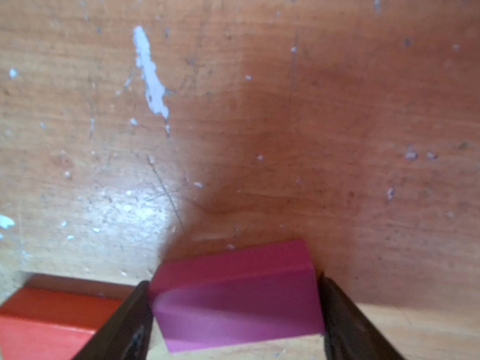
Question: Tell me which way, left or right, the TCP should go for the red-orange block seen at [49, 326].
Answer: left

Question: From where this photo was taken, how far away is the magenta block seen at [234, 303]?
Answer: 8.5 centimeters

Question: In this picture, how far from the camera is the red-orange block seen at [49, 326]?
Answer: 9.5 centimeters

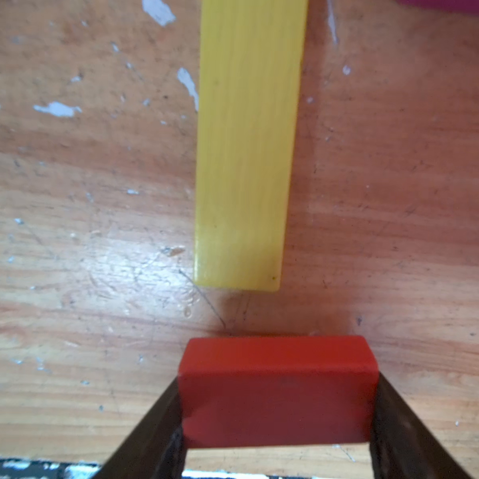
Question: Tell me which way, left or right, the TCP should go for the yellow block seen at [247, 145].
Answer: left

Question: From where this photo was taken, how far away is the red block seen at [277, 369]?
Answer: 7.8 centimeters

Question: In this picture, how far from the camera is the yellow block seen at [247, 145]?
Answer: 8.0 centimeters

